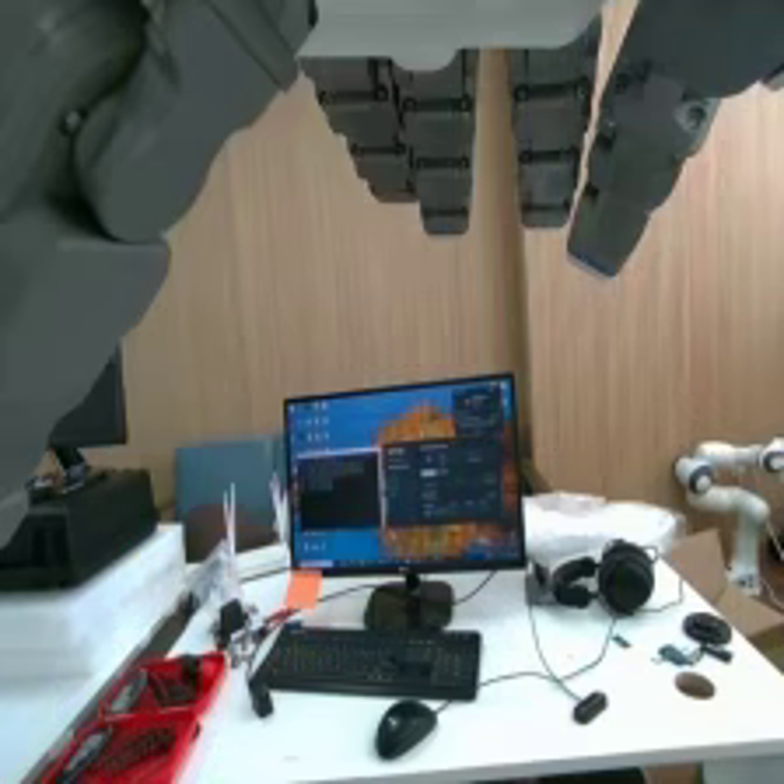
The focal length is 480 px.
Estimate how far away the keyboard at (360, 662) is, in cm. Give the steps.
Actual size ≈ 43.0 cm
Opposite edges: (267, 660), (477, 666)
Size in the image = √((477 - 267)² + (666 - 660)²) = 210 px
Distance from the camera = focal length · actual size / size in the image = 480 · 43.0 / 210 = 98.3 cm
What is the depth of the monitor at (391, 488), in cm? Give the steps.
Actual size ≈ 52.9 cm
Opposite edges: (292, 494), (519, 481)
Size in the image = √((519 - 292)² + (494 - 481)²) = 227 px
Distance from the camera = focal length · actual size / size in the image = 480 · 52.9 / 227 = 111.9 cm
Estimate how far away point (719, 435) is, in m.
2.613
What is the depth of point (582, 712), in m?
0.779
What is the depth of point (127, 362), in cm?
284.0
